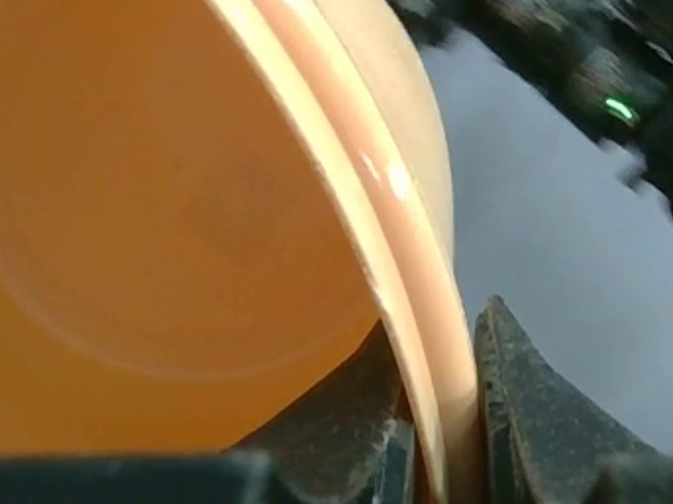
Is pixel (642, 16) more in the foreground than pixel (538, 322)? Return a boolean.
true
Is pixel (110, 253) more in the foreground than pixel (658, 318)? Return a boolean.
true
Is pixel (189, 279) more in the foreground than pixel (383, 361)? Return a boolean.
false
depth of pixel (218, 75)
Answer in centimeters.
around 18.6 cm
